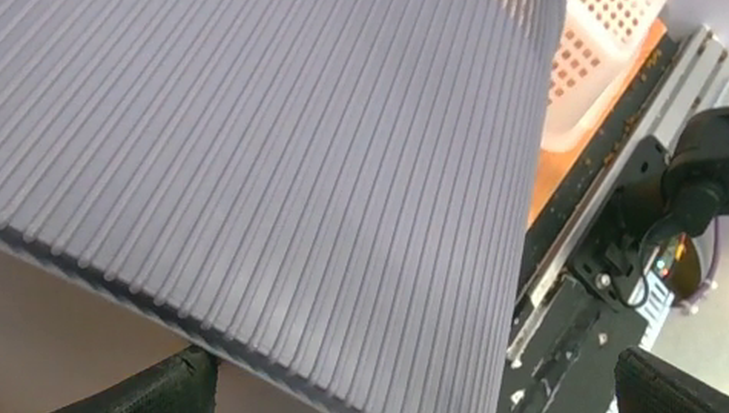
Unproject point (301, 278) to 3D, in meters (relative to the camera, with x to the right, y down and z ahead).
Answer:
(-0.013, 0.015, 0.140)

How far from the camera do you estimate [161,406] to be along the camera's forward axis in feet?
0.38

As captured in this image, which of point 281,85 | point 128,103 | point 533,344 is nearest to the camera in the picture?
point 128,103

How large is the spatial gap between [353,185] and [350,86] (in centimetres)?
3.3

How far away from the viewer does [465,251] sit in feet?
0.60

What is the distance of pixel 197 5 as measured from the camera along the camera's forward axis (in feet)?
0.55

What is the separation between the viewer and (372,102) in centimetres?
18.6

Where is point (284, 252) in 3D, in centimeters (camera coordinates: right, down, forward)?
(-1.7, 1.0, 14.1)

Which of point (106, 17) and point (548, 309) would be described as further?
point (548, 309)

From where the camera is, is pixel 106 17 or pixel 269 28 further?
pixel 269 28

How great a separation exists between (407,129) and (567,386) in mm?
412

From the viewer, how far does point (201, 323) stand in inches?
4.84

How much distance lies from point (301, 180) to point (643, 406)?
88 mm

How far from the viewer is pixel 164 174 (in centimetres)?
13.5

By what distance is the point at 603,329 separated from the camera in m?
0.56

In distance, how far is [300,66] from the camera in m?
0.18

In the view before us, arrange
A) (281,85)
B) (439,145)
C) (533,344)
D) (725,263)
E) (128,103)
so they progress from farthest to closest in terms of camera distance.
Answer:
(725,263), (533,344), (439,145), (281,85), (128,103)

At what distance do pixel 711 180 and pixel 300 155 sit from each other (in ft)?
1.48

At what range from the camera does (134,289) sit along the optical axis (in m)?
0.12

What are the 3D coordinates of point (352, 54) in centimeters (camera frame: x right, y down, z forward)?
(-0.3, -4.2, 19.2)

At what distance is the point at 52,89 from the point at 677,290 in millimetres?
621

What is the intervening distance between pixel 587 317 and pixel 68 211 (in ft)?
1.70

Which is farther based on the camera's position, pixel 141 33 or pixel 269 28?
pixel 269 28
